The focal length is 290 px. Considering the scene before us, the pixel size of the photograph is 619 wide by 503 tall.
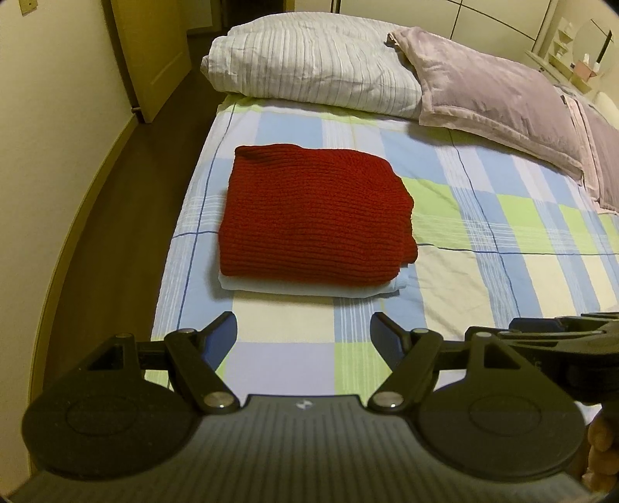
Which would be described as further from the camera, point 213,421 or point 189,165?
point 189,165

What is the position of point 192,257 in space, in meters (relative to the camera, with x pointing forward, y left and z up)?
(0.417, 0.169, -0.015)

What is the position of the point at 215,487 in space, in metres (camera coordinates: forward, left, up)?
(0.035, 0.015, -0.041)

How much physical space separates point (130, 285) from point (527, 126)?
4.625 ft

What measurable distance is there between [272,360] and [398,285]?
207 mm

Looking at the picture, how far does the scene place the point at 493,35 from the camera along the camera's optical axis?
4.743 ft

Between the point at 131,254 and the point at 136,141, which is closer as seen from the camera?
the point at 131,254

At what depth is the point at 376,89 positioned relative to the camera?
60.6cm

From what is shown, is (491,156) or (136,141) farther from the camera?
(136,141)

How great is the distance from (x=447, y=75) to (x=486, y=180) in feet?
0.93

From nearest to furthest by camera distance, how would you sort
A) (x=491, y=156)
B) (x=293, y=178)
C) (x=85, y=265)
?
1. (x=293, y=178)
2. (x=491, y=156)
3. (x=85, y=265)

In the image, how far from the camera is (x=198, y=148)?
4.219 feet

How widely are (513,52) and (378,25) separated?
1.82 meters

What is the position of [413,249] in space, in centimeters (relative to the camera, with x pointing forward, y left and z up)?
(40.6, -16.1, -0.3)

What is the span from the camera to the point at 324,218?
1.212 ft

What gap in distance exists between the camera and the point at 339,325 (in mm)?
386

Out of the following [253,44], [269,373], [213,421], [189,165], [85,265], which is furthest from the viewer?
[189,165]

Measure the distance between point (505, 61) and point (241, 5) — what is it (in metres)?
2.69

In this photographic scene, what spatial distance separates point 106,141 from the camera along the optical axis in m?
1.12

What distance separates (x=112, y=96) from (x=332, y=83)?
1.21 metres

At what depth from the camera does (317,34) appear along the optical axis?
2.071 feet

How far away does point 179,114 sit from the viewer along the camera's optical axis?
143.3 centimetres

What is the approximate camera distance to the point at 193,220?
0.45m
